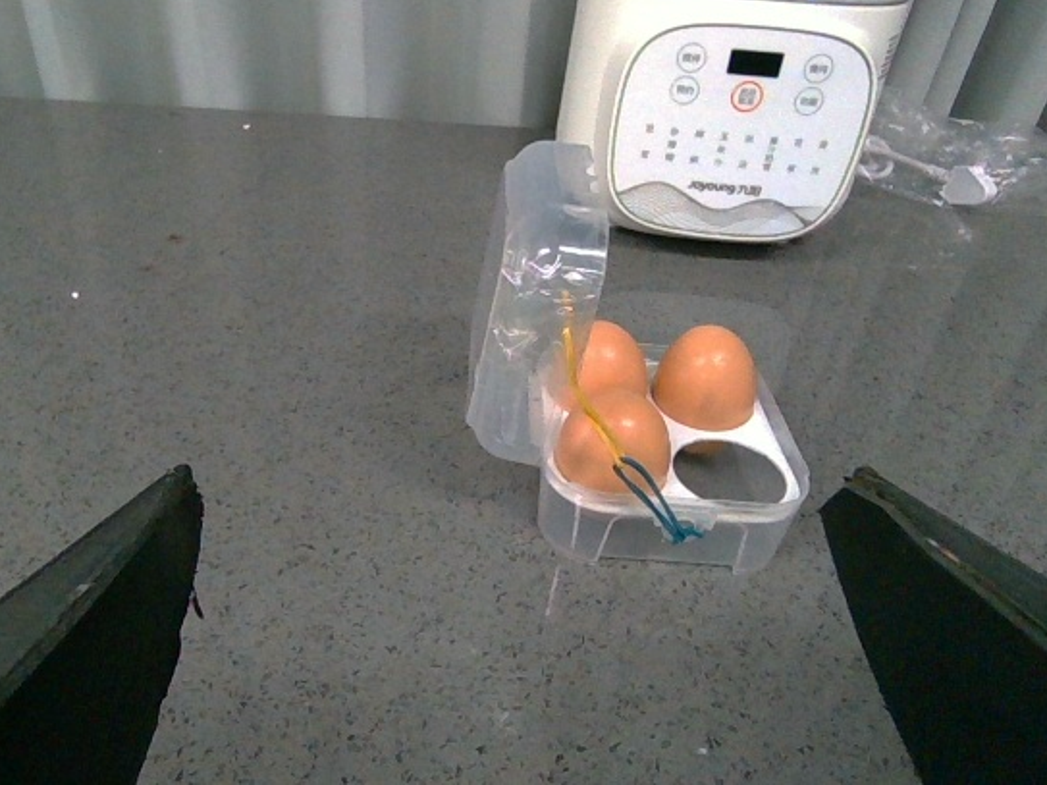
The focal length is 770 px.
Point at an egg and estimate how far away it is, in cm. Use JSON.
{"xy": [704, 388], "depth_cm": 31.0}
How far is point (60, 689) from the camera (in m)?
0.069
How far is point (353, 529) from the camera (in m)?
0.305
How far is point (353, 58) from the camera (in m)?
0.730
